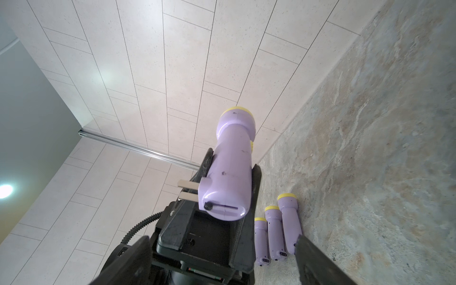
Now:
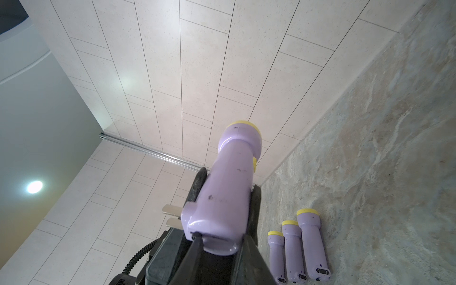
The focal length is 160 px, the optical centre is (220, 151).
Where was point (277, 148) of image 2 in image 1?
[260, 141]
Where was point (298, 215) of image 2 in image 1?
[278, 200]
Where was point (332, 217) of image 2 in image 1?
[307, 199]
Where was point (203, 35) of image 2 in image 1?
[186, 30]
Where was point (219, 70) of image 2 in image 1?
[203, 66]
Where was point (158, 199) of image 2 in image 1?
[144, 195]
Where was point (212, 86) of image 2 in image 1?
[196, 81]
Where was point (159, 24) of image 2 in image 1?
[141, 18]
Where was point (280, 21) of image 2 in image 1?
[259, 20]
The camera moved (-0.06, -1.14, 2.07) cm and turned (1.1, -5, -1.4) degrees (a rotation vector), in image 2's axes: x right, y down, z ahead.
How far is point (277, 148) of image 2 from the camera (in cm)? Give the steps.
In image 1: (260, 141)
Lens distortion: small
With the camera's turn undone = (260, 141) rotated by (-1.1, 5, 1.4) degrees = (275, 145)
Shift in y = 145 - 148 = -3 px, too small to triangulate
Depth by eye ≈ 62.6 cm
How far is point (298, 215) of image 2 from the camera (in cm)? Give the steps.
In image 1: (278, 200)
Lens distortion: small
With the camera's turn undone = (278, 200) rotated by (-1.1, 5, 1.4) degrees = (293, 207)
Shift in y = 207 - 215 = -8 px, too small to triangulate
Depth by eye ≈ 37.9 cm
